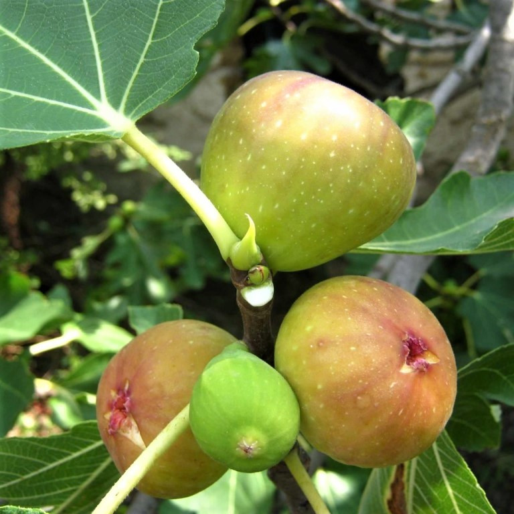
**Can the hand, opened 2cm, get around the green unripe fig at <305, 167>?**
no

**In this picture, how far from the camera is the green unripe fig at <305, 167>? Measure in centimeters.**
21.8cm

